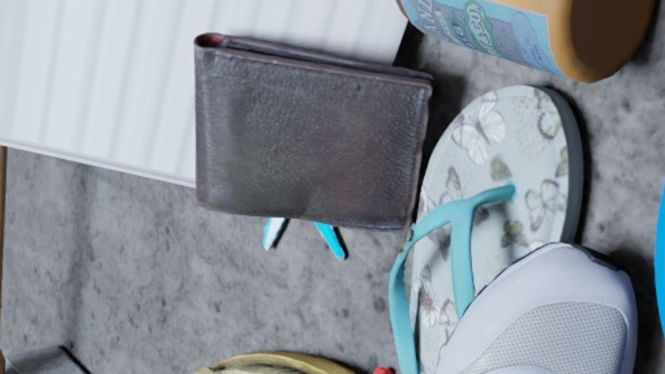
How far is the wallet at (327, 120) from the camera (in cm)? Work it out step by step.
Opposite edges: (195, 132), (426, 132)
True size ≈ 12.0 cm
Size in pixels = 426 − 195 = 231 px
Focal length ≈ 1200 px
Distance = focal length × true size / size in pixels = 1200 × 12.0 / 231 = 62.3 cm
